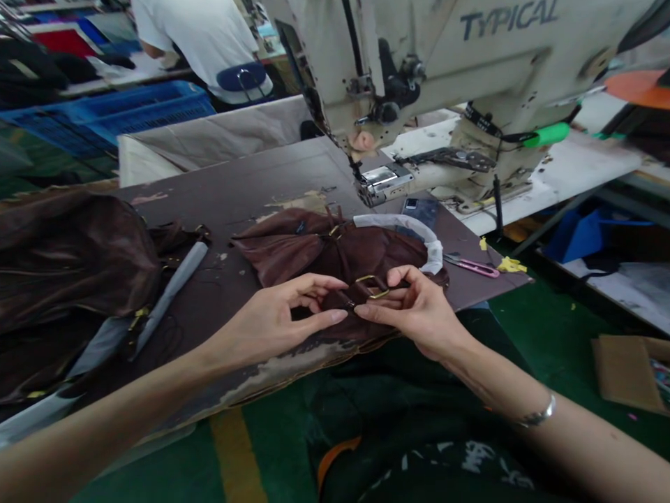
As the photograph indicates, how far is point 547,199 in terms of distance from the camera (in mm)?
421

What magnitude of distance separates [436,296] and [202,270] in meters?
0.477

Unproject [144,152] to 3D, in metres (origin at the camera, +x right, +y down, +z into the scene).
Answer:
(-0.756, -0.536, 1.080)

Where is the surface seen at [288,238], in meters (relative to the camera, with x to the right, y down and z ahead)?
(-0.076, -0.029, 0.403)

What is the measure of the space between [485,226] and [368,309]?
388 mm

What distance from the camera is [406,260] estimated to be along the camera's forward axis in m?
0.359

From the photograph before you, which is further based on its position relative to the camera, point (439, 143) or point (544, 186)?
point (439, 143)

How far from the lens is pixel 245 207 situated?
1.993 ft

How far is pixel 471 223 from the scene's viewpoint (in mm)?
430

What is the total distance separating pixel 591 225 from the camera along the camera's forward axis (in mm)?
642

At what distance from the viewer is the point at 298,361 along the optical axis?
0.346 m

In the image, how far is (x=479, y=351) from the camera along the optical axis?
0.167 m

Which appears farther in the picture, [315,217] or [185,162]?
[185,162]

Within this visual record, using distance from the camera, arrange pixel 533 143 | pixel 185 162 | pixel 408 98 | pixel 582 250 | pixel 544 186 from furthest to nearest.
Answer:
pixel 185 162, pixel 582 250, pixel 544 186, pixel 533 143, pixel 408 98

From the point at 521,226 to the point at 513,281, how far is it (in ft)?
3.216

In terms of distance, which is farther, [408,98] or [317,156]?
[317,156]

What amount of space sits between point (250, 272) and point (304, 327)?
1.007 ft

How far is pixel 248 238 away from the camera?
1.457 ft

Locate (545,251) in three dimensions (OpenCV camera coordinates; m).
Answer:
(0.948, 0.000, 0.815)

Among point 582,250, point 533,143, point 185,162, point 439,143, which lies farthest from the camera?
point 185,162

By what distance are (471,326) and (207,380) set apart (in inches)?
18.90

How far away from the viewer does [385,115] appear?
0.230 metres

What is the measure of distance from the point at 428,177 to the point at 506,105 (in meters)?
0.171
